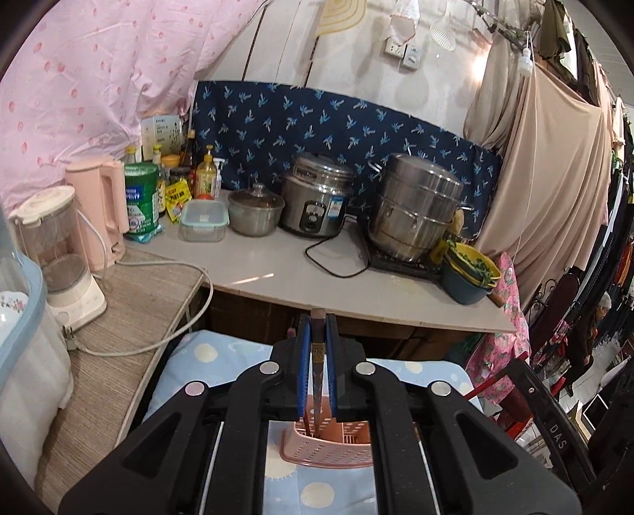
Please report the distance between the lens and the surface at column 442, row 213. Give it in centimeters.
About 68.4cm.
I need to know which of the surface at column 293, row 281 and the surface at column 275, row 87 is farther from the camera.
The surface at column 275, row 87, by depth.
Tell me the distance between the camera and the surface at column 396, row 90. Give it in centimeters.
88.4cm from the camera.
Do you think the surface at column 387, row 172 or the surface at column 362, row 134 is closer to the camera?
The surface at column 387, row 172 is closest.
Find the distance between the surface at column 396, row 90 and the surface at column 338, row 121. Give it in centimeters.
approx 35.3cm
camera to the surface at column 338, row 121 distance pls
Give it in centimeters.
About 87.0cm.
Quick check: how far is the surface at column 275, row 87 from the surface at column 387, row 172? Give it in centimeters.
Estimated: 57.3cm.
